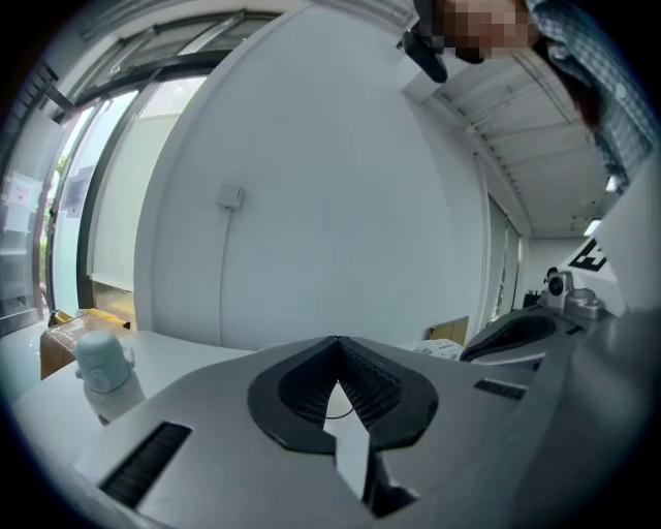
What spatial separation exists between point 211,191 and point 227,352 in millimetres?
538

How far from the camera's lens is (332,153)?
58.0 centimetres

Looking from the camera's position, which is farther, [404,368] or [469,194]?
[469,194]

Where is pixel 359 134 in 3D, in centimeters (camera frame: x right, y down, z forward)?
(13.7, -62.5, 62.0)

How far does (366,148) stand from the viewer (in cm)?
63.2

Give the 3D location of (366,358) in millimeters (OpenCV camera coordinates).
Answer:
(20, 54, 80)

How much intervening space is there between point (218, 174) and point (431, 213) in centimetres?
103.6

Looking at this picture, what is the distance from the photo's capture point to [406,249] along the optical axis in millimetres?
720

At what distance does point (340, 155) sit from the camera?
592mm

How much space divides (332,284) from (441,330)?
798mm

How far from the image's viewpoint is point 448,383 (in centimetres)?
4.3

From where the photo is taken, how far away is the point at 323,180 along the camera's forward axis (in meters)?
0.575

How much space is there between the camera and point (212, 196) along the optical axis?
443mm

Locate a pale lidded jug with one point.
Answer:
(104, 363)

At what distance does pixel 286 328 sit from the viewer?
21.49 inches

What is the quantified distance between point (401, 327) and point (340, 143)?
0.933 meters

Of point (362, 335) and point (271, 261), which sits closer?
point (271, 261)

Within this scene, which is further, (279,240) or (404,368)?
(279,240)
